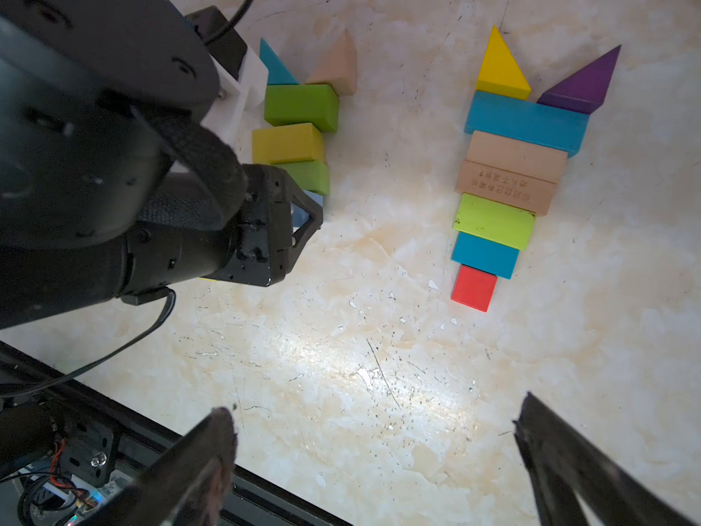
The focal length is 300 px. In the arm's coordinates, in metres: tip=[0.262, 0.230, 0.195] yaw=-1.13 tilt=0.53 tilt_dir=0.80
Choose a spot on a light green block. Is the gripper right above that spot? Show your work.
Light green block: pixel (496, 222)
Spot straight below the gripper: (419, 320)
Error right in the image ≈ 0.065 m
Error up in the image ≈ 0.081 m
Image right, in the arm's axes = (cos(yaw), sin(yaw)) = (cos(-1.13), sin(-1.13)) = (0.427, -0.904)
Image up, in the arm's axes = (-sin(yaw), cos(yaw)) = (0.904, 0.427)
Move = error right · image right + error up · image up = 0.065 · (0.427, -0.904) + 0.081 · (0.904, 0.427) = (0.101, -0.024) m
New position = tip + move = (0.262, 0.230) + (0.101, -0.024) = (0.363, 0.206) m
Length of the move = √(0.101² + (-0.024)²) = 0.104 m
Lined up (within 0.02 m)? 0.104 ≥ 0.02, so no
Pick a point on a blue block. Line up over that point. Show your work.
Blue block: pixel (534, 123)
Spot straight below the gripper: (419, 320)
Error right in the image ≈ 0.094 m
Error up in the image ≈ 0.155 m
Image right, in the arm's axes = (cos(yaw), sin(yaw)) = (cos(-1.13), sin(-1.13)) = (0.427, -0.904)
Image up, in the arm's axes = (-sin(yaw), cos(yaw)) = (0.904, 0.427)
Move = error right · image right + error up · image up = 0.094 · (0.427, -0.904) + 0.155 · (0.904, 0.427) = (0.180, -0.019) m
New position = tip + move = (0.262, 0.230) + (0.180, -0.019) = (0.442, 0.211) m
Length of the move = √(0.180² + (-0.019)²) = 0.181 m
Lined up to begin with (within 0.02 m)? 0.181 ≥ 0.02, so no
